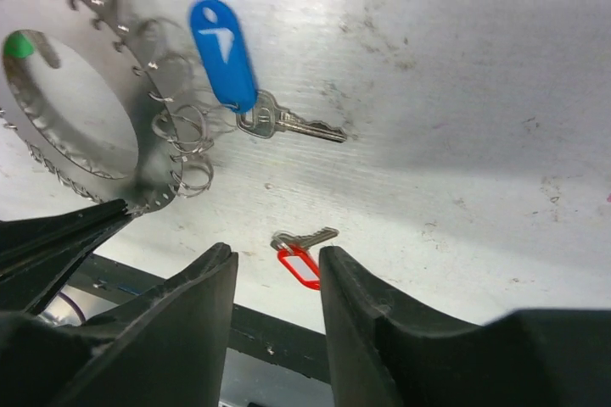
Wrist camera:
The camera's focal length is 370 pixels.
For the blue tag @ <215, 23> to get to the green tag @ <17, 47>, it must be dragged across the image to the left.
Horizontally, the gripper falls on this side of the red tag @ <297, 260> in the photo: left
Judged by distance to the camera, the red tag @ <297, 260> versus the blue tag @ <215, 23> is farther.
